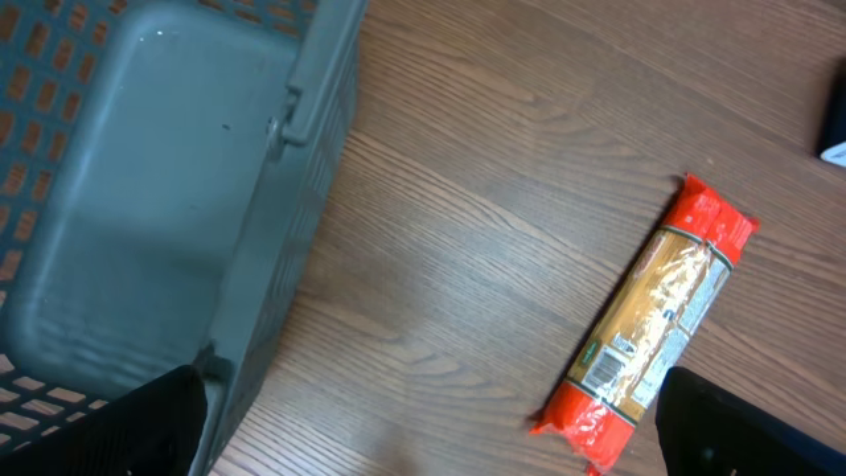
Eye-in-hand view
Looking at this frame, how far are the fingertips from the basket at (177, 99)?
43.1 centimetres
